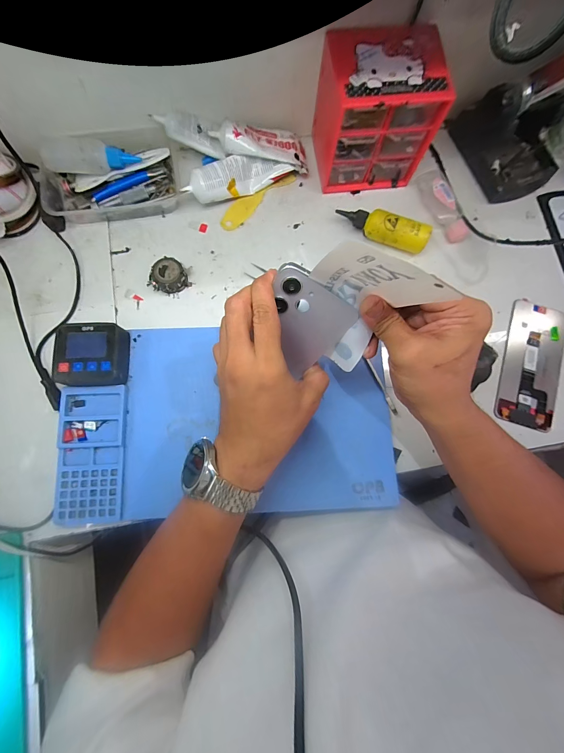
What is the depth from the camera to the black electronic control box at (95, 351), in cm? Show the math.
Edges: (53, 354), (130, 354)
Real size parallel to the image plane ≈ 8.9 cm
Size in pixels = 130 - 53 = 77 px
Focal length ≈ 310 px
Depth = focal length * real size / size in pixels = 310 * 8.9 / 77 = 35.8 cm
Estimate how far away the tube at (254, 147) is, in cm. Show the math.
Edges: (212, 132), (306, 156)
Real size parallel to the image plane ≈ 12.7 cm
Size in pixels = sqrt((306 - 212)^2 + (156 - 132)^2) = 97 px
Depth = focal length * real size / size in pixels = 310 * 12.7 / 97 = 40.6 cm
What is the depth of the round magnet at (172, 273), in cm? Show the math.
Edges: (148, 283), (191, 283)
Real size parallel to the image plane ≈ 5.5 cm
Size in pixels = 191 - 148 = 43 px
Depth = focal length * real size / size in pixels = 310 * 5.5 / 43 = 39.7 cm
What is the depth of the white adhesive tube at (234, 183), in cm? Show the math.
Edges: (186, 189), (291, 165)
Real size parallel to the image plane ≈ 14.1 cm
Size in pixels = sqrt((291 - 186)^2 + (189 - 165)^2) = 108 px
Depth = focal length * real size / size in pixels = 310 * 14.1 / 108 = 40.5 cm
